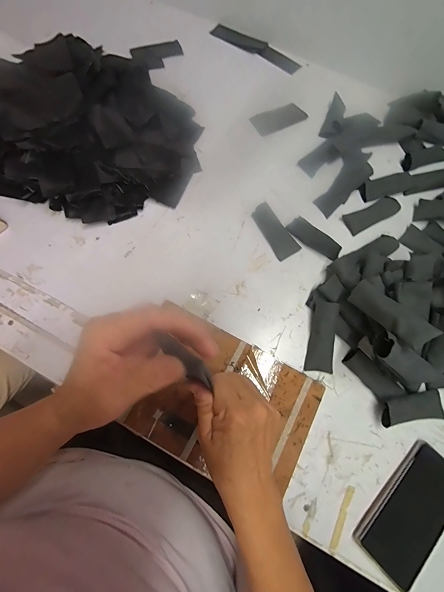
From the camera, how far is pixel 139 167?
1.635 ft

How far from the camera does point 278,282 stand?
47.1 centimetres

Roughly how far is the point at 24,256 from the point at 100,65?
330 mm

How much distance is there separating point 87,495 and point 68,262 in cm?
33.7

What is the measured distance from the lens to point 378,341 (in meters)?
0.341

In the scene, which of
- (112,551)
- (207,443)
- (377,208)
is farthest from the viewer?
(377,208)

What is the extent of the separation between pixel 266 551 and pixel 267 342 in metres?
0.250

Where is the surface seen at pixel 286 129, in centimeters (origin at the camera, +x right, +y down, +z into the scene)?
(13.7, -35.3, 59.5)

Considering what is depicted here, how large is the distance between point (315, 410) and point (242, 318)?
16.9cm

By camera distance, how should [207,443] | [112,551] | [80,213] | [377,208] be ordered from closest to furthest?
[207,443] → [112,551] → [80,213] → [377,208]

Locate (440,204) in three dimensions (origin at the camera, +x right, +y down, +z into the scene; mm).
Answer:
(399, -168, 514)

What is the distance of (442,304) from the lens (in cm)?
35.0

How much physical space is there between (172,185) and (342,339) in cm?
39.8

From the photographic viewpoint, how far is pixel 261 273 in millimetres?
475

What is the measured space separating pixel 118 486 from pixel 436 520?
0.399 metres

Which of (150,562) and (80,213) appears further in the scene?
(80,213)

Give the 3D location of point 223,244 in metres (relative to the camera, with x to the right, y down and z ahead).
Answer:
(0.002, -0.089, 0.492)

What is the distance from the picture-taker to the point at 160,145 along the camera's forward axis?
518 millimetres

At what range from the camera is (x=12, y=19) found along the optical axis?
3.829ft

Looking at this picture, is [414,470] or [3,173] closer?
[414,470]

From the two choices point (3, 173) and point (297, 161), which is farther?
point (297, 161)

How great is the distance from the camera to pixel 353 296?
0.383 metres

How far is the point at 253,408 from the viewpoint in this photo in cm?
23.3
